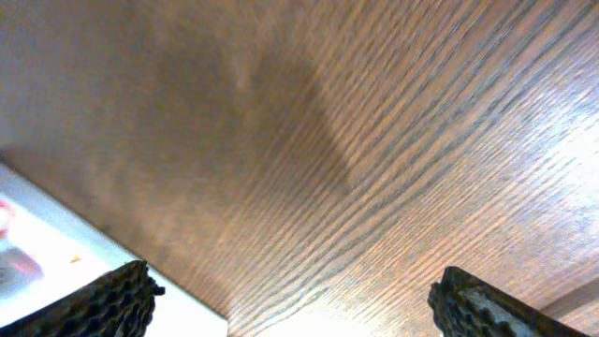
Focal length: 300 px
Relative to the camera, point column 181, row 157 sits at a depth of 15 cm.
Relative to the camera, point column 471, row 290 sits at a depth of 8 cm.
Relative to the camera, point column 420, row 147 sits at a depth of 12 cm.
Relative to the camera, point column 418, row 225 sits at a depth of 13 cm.
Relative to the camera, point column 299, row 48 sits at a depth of 12 cm.
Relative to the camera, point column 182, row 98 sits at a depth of 14 cm.
